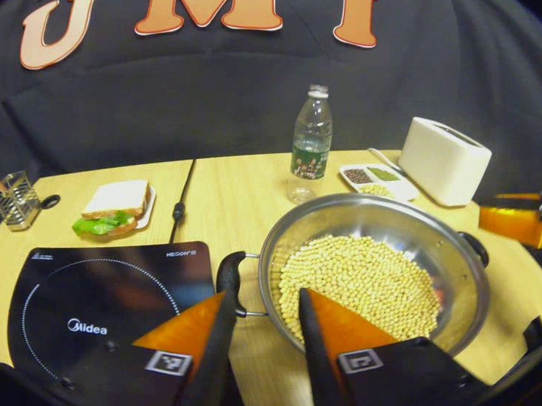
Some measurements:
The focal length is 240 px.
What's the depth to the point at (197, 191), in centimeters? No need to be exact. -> 40 centimeters.
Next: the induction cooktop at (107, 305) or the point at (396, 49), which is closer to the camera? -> The induction cooktop at (107, 305).
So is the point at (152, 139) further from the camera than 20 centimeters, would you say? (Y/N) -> Y.
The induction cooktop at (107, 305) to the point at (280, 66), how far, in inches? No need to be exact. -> 24 inches.
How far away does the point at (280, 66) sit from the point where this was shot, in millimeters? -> 484 millimeters.
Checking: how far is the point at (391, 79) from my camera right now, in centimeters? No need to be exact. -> 49 centimeters.
